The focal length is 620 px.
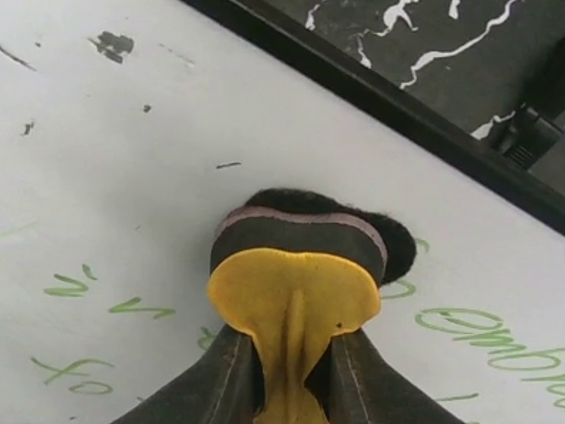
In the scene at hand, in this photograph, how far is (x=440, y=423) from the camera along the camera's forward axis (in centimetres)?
7.9

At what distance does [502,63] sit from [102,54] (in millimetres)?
230

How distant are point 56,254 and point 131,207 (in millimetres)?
28

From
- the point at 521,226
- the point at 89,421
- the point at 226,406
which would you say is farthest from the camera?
the point at 89,421

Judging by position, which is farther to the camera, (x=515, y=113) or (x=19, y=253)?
(x=515, y=113)

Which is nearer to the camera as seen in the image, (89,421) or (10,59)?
(10,59)

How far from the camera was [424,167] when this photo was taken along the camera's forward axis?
12.2 centimetres

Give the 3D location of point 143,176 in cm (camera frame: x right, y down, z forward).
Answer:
(-2.9, -0.7, 13.1)

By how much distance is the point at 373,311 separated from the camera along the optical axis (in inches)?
4.77

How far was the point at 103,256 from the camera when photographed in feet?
0.491

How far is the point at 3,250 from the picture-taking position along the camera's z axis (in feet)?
0.497

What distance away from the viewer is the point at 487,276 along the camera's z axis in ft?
0.465

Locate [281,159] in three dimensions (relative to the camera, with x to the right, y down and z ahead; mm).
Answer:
(0, -10, 124)

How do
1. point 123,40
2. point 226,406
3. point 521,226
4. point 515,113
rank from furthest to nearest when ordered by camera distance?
point 515,113 > point 521,226 > point 123,40 > point 226,406

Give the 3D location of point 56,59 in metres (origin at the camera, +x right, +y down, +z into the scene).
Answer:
(-0.040, -0.027, 0.113)

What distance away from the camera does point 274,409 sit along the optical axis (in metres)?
0.130

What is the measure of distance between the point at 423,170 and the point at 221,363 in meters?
0.054

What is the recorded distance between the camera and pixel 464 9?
291 millimetres

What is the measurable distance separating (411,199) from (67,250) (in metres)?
0.082

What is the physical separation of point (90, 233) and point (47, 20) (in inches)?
2.07

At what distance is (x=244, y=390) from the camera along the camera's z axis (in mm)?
94

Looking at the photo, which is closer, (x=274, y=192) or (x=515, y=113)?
(x=274, y=192)
